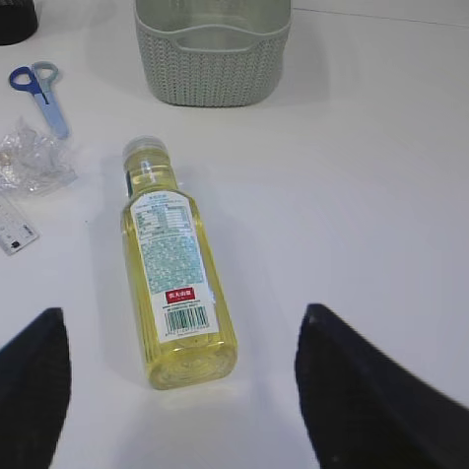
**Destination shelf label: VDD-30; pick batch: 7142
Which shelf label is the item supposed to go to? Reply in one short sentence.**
It should go to shelf VDD-30.

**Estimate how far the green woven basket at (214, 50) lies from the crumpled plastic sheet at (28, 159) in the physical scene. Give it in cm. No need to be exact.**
20

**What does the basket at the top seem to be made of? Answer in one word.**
Plastic

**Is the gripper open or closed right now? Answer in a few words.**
It is open.

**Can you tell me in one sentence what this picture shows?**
A bottle of yellow liquid lies on a white table, with a grey-green basket, blue scissors and some crumpled clear wrapping nearby, and two dark gripper fingers at the bottom.

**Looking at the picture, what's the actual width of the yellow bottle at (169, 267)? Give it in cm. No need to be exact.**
6

